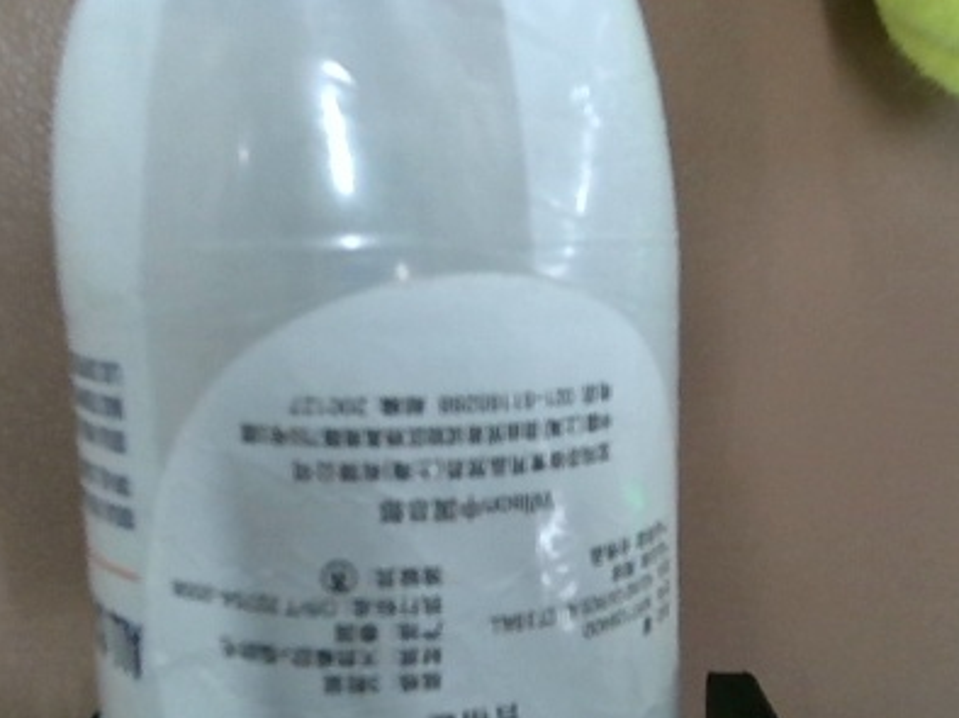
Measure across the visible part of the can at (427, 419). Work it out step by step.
Actual size ≈ 6.6 cm
Edge pixels: (79, 419), (675, 419)
Size in pixels = 675 - 79 = 596 px
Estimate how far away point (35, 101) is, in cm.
14.1
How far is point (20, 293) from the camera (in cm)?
14.4
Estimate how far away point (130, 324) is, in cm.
9.3
